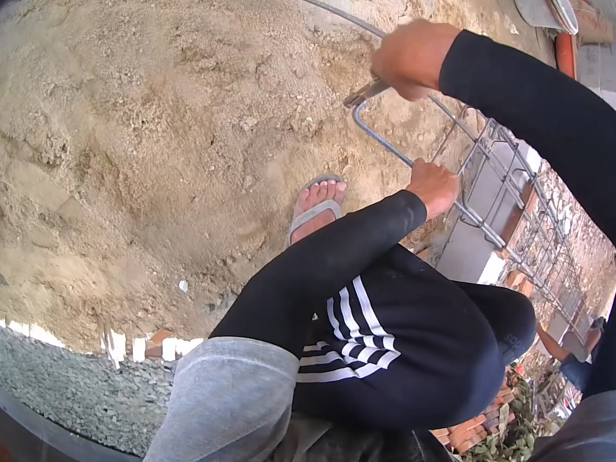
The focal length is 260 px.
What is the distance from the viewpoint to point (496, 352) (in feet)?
0.552

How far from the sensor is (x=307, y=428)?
0.200 metres

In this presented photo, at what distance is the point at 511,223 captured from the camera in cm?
56.3

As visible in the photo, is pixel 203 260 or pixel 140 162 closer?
pixel 140 162

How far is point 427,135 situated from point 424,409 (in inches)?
26.81

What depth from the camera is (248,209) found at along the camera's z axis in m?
0.530

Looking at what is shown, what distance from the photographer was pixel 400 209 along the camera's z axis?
0.330m

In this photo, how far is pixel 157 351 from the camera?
1.685ft

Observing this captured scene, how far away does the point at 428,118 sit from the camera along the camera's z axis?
2.062 ft

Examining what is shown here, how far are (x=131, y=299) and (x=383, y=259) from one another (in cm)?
49.4

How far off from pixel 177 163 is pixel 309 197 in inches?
11.60

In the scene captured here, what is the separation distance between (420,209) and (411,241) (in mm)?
439

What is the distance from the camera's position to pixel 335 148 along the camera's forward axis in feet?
1.918

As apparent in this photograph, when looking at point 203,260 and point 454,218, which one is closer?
point 203,260

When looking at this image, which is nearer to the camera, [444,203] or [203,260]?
[444,203]

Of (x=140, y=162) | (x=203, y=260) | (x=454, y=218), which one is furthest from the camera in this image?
(x=454, y=218)

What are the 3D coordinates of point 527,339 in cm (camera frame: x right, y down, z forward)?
(34.6, 17.0, 27.5)

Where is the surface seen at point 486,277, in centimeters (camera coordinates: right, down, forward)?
(51.9, 13.1, 62.2)

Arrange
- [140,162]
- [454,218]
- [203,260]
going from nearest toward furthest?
[140,162] < [203,260] < [454,218]

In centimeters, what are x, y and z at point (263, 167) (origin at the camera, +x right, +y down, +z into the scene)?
(-9.1, -12.9, 51.8)

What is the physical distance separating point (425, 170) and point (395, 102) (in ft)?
0.961

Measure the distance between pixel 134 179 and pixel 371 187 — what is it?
53.6 cm

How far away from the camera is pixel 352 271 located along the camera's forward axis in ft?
1.014
